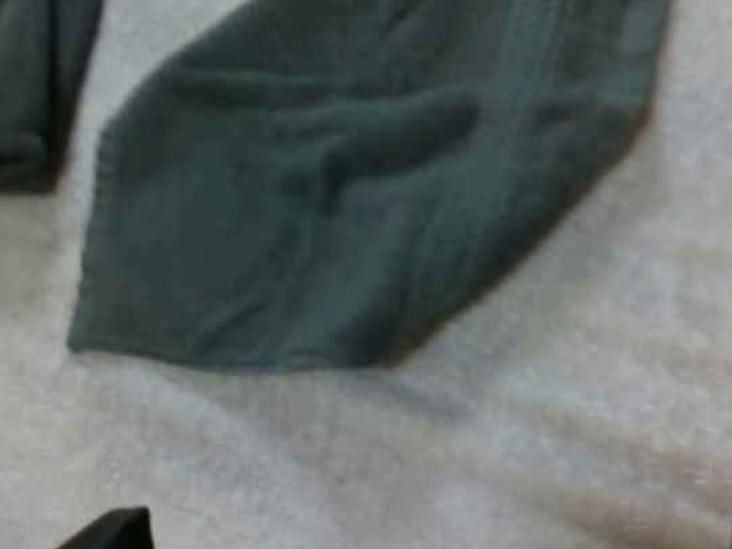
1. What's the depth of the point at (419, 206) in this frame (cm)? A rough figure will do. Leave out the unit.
39
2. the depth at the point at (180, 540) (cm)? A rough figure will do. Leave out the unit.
41
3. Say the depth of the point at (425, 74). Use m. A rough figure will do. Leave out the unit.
0.41
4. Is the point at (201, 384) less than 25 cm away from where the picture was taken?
No
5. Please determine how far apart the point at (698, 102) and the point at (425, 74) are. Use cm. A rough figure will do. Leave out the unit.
13
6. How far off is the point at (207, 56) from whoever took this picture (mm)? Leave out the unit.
477
